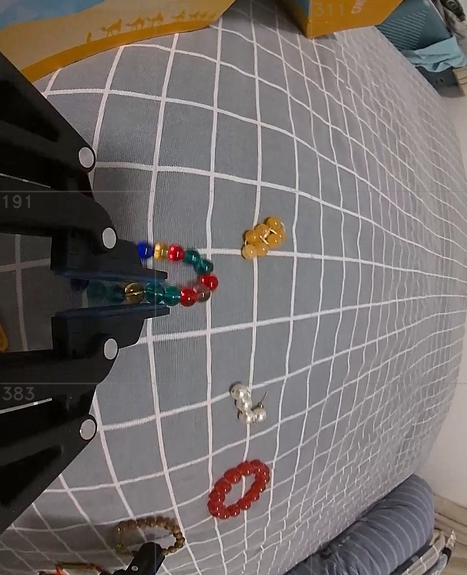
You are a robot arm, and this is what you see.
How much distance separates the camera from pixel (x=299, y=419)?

~23.0cm

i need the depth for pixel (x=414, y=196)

~38.8cm

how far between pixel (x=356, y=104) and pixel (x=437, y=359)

~66.4cm

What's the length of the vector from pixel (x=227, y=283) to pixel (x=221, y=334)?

~3.3cm

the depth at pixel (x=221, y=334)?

~16.6cm

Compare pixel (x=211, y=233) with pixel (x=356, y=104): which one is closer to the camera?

pixel (x=211, y=233)

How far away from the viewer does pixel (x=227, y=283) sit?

~16.6cm

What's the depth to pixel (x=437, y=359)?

~54.2cm

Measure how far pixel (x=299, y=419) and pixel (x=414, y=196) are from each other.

~44.3cm

